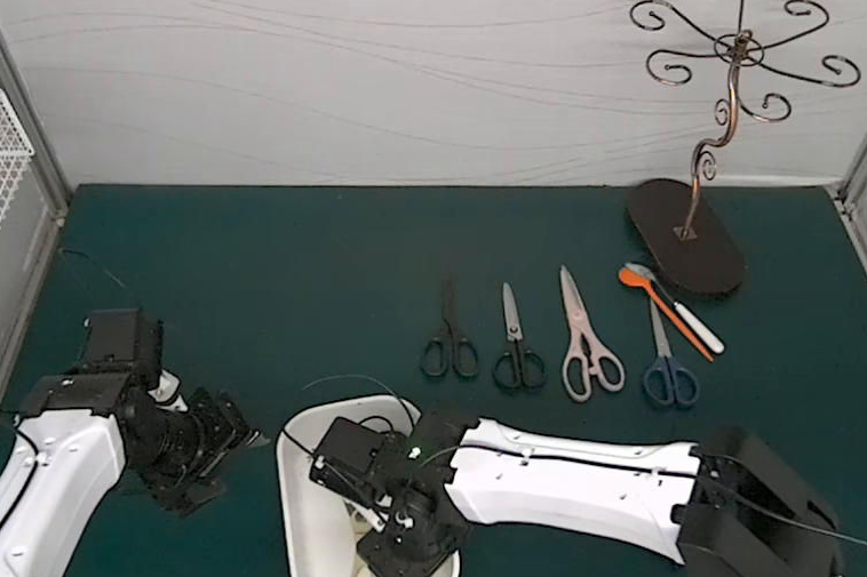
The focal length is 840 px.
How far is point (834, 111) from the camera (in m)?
1.157
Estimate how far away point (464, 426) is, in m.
0.637
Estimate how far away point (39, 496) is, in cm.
51.6
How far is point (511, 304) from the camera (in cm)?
110.4
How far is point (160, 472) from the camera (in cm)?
73.2
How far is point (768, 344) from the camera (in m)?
1.068
